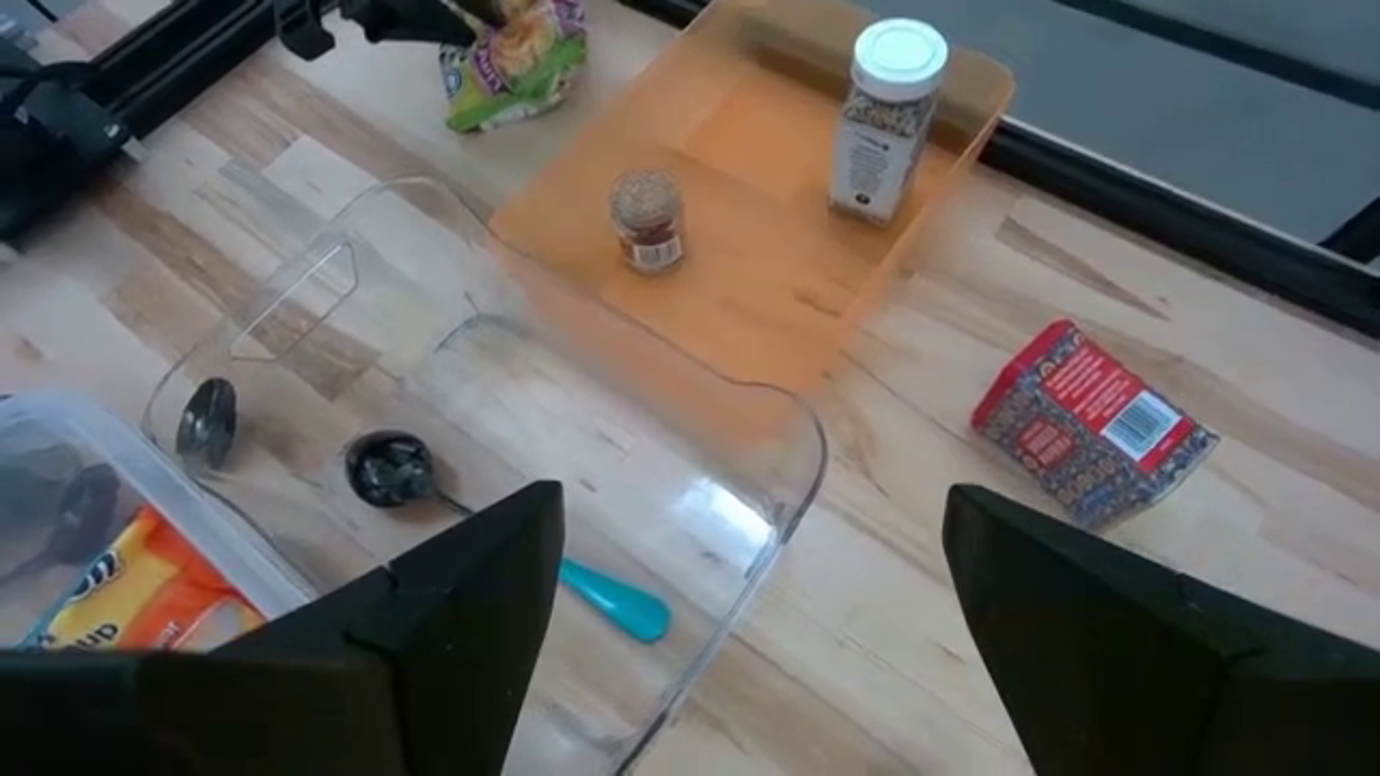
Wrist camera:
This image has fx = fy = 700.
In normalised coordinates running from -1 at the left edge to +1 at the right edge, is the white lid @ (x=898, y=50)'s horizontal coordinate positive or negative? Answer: positive
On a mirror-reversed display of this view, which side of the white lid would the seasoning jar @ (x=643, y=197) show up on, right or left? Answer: right
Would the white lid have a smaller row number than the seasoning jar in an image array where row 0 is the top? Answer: yes
